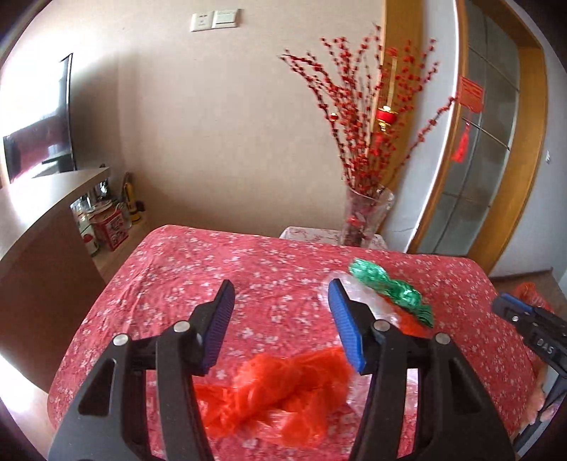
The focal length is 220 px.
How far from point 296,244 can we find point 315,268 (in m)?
0.060

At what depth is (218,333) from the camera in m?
0.081

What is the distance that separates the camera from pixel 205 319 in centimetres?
7.9

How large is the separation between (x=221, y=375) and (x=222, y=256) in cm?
17.7

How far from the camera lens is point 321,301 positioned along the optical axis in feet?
0.852

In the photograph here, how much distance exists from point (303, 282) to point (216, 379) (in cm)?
16.8

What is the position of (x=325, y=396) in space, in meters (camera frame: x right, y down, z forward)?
(0.038, 0.143, 0.147)

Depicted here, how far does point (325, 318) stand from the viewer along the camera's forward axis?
239 millimetres

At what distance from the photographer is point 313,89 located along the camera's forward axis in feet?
1.288

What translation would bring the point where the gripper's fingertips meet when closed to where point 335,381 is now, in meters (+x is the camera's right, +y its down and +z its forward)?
(0.049, 0.101, 0.030)

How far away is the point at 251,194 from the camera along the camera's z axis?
856mm

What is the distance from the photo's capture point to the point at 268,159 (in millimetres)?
772

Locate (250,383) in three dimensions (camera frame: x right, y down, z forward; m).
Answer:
(-0.025, 0.119, 0.140)

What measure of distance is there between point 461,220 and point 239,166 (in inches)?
61.91

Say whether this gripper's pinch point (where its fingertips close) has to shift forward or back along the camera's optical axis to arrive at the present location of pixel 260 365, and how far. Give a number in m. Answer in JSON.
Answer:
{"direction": "forward", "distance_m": 0.024}

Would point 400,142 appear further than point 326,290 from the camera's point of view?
Yes

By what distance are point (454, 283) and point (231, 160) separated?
2.567 ft

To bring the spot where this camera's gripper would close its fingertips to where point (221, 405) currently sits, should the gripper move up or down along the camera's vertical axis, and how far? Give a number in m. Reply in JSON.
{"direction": "down", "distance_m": 0.103}

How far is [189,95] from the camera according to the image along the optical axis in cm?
62.5

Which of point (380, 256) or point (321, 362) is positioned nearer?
point (321, 362)

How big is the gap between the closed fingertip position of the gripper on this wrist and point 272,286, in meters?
0.149

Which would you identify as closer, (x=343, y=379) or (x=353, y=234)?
(x=343, y=379)

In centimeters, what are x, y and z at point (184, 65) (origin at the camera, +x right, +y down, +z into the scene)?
(-35.0, -59.7, 55.3)

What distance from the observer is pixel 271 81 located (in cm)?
60.7

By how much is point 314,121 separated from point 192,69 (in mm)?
486

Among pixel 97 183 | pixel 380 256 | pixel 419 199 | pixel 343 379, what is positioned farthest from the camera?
pixel 419 199

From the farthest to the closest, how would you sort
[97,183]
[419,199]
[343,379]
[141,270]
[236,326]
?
1. [419,199]
2. [97,183]
3. [141,270]
4. [236,326]
5. [343,379]
